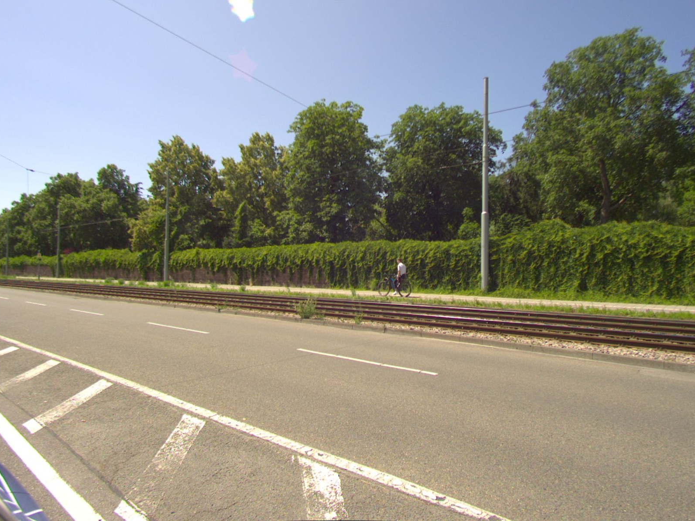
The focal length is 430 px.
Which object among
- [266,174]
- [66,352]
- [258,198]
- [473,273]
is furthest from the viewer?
[258,198]

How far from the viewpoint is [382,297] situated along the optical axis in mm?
21953

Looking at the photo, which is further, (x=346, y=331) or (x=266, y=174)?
(x=266, y=174)

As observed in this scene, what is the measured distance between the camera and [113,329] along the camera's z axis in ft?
35.1

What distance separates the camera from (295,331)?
35.5 feet

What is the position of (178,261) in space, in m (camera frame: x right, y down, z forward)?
(-15.74, 0.10, 40.24)

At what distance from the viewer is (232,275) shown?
3523 cm

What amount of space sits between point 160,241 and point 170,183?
35.9ft

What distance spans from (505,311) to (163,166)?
41.4 metres

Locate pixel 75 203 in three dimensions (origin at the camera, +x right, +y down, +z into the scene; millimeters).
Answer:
(-40031, -8174, 63275)

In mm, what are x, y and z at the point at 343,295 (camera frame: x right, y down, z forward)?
(-220, 1852, 23930)

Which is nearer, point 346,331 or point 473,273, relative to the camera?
point 346,331

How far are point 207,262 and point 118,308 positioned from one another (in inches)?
781

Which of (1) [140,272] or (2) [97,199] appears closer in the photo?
(1) [140,272]

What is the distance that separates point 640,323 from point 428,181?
19569mm

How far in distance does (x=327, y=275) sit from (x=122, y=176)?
59235 millimetres

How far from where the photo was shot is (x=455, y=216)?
106 ft

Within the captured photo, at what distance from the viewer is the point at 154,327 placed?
11.2 meters

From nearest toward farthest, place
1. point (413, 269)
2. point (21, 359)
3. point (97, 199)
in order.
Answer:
1. point (21, 359)
2. point (413, 269)
3. point (97, 199)

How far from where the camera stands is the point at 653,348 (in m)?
8.31

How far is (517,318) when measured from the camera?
13013 mm

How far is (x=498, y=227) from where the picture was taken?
134ft

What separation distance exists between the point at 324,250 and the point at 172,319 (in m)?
16.1
